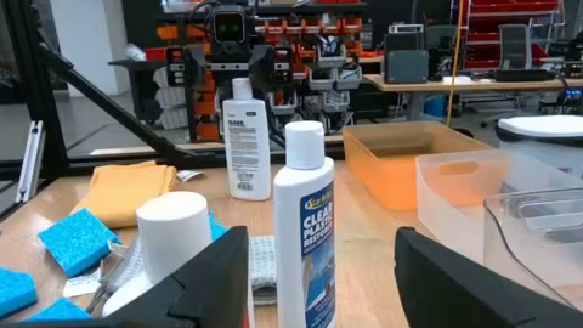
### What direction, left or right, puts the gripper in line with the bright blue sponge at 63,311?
left

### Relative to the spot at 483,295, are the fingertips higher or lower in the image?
higher

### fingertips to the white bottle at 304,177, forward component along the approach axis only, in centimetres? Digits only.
14.5

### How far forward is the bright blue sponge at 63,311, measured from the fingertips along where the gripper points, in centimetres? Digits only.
17.8

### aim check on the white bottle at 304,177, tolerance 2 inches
yes

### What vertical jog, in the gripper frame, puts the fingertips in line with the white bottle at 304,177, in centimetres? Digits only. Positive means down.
3.5

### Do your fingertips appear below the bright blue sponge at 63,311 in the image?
no

